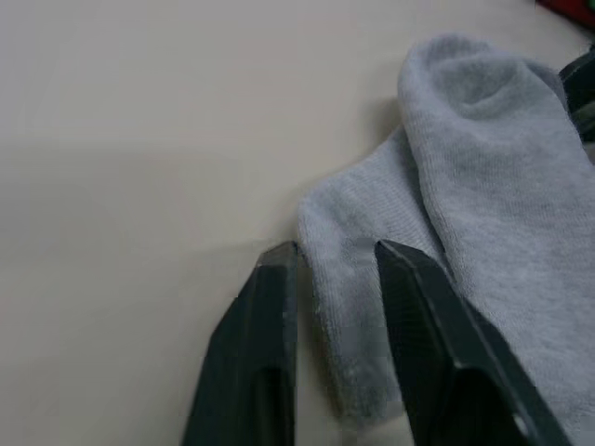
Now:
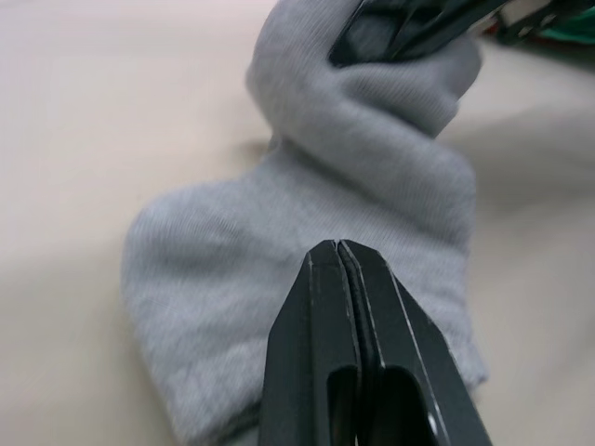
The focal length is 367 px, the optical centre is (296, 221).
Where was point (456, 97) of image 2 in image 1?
moved
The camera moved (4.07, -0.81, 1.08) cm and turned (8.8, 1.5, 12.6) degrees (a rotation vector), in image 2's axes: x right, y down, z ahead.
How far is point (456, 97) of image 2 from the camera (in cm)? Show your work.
Same point in image 1: it moved, so can't triangulate
Depth: about 13.6 cm
